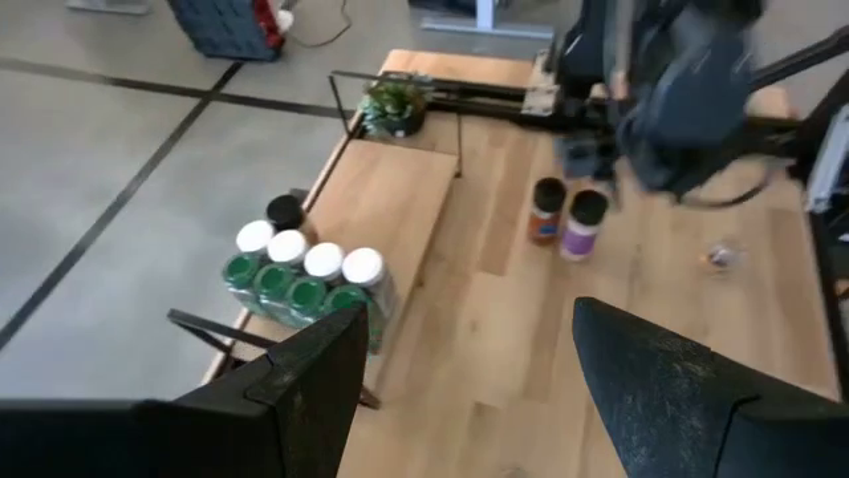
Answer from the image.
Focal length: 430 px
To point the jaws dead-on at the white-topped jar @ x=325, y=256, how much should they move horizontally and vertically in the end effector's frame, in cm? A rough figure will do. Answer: It's 13 centimetres left and 13 centimetres down in the gripper's frame.
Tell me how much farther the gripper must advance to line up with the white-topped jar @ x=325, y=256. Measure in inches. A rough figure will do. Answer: 14 inches in the pointing direction.
